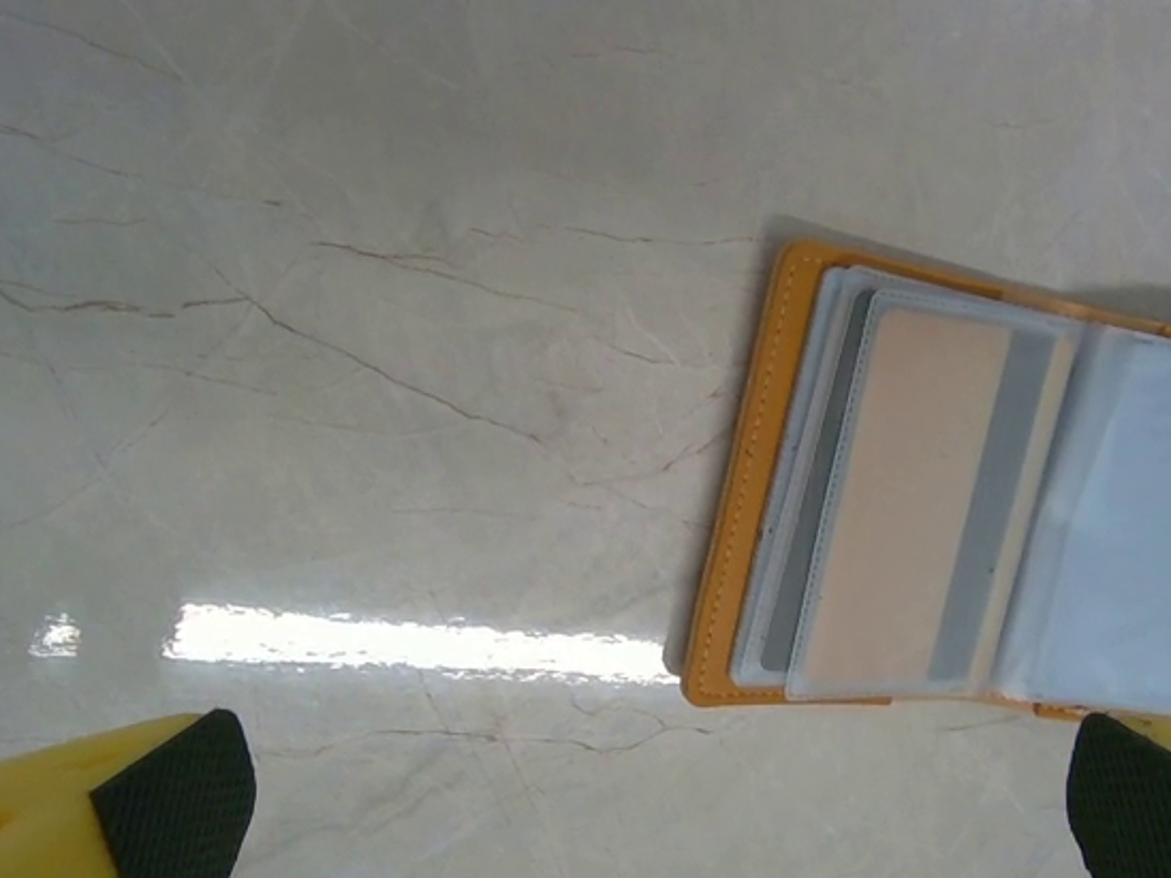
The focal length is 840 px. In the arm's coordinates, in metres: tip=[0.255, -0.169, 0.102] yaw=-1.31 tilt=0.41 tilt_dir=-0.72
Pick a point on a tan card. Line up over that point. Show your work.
Tan card: pixel (904, 505)
Spot straight below the gripper: (513, 525)
Offset right in the image ≈ 0.085 m
Offset up in the image ≈ -0.002 m
Image right, in the arm's axes = (cos(yaw), sin(yaw)) = (cos(-1.31), sin(-1.31)) = (0.258, -0.966)
Image up, in the arm's axes = (-sin(yaw), cos(yaw)) = (0.966, 0.258)
Move = offset right × image right + offset up × image up = 0.085 × (0.258, -0.966) + (-0.002) × (0.966, 0.258) = (0.020, -0.083) m
New position = tip + move = (0.255, -0.169) + (0.020, -0.083) = (0.275, -0.252) m
Length of the move = √(0.020² + (-0.083)²) = 0.085 m
Already lined up (within 0.02 m)? 0.085 ≥ 0.02, so no
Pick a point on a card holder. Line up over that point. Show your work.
Card holder: pixel (1007, 505)
Spot straight below the gripper: (513, 525)
Offset right in the image ≈ 0.113 m
Offset up in the image ≈ -0.004 m
Image right, in the arm's axes = (cos(yaw), sin(yaw)) = (cos(-1.31), sin(-1.31)) = (0.258, -0.966)
Image up, in the arm's axes = (-sin(yaw), cos(yaw)) = (0.966, 0.258)
Move = offset right × image right + offset up × image up = 0.113 × (0.258, -0.966) + (-0.004) × (0.966, 0.258) = (0.025, -0.110) m
New position = tip + move = (0.255, -0.169) + (0.025, -0.110) = (0.280, -0.279) m
Length of the move = √(0.025² + (-0.110)²) = 0.113 m
Already lined up (within 0.02 m)? 0.113 ≥ 0.02, so no
